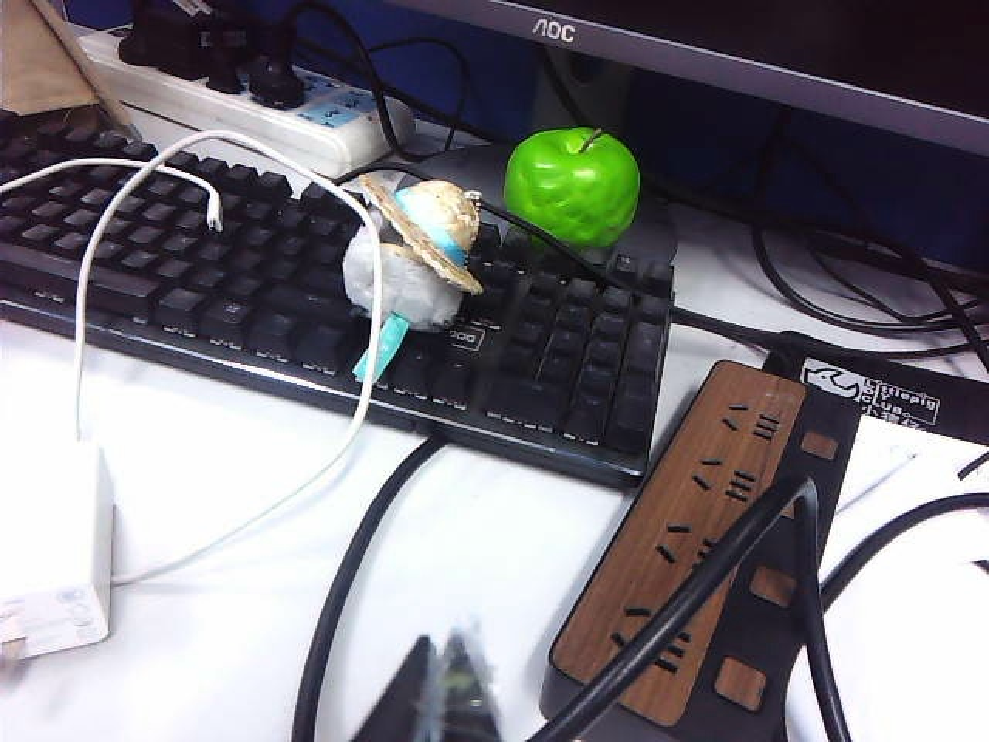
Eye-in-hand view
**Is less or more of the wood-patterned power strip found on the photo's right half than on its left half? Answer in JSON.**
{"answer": "more"}

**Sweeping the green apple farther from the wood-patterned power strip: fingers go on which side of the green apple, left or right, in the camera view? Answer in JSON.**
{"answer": "right"}

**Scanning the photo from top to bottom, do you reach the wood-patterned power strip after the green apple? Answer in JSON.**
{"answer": "yes"}

